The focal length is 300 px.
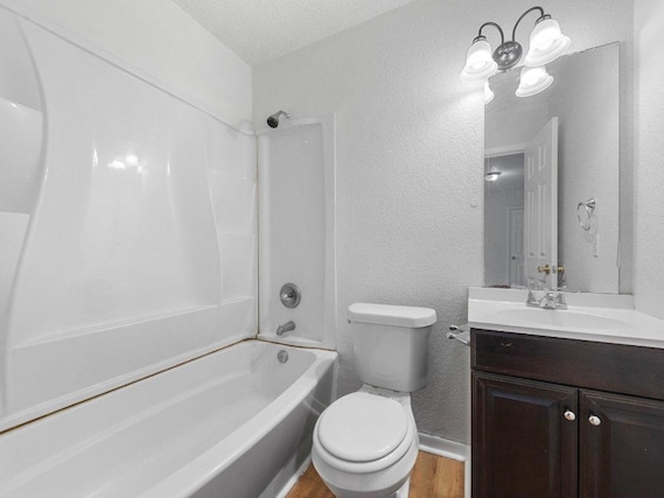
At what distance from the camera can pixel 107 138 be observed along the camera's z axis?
138cm

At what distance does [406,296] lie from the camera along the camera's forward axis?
1.66 meters

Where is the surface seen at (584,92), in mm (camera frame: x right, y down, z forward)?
(1152, -712, 1308)

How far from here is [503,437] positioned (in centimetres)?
98

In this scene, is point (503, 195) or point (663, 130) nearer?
point (663, 130)

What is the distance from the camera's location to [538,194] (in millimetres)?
1393

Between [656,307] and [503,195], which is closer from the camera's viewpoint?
[656,307]

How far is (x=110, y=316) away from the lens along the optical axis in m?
1.39

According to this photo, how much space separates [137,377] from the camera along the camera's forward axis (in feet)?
4.76

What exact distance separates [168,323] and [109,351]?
0.28 metres

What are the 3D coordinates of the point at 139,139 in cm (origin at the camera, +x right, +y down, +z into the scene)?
(-92, -53, 150)

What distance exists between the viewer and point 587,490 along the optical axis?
2.88ft

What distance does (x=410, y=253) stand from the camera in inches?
65.1

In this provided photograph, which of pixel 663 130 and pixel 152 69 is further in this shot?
pixel 152 69

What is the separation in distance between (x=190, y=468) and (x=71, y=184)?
116cm

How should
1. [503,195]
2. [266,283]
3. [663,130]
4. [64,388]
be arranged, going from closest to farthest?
1. [663,130]
2. [64,388]
3. [503,195]
4. [266,283]

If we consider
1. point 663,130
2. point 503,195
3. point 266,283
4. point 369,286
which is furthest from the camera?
point 266,283

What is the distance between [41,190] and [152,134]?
55cm

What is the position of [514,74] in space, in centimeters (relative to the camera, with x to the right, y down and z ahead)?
(90, -86, 143)

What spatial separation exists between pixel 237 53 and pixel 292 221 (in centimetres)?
117

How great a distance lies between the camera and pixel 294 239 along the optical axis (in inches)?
80.9

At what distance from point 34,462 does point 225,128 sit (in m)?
1.77

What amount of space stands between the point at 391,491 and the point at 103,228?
155cm
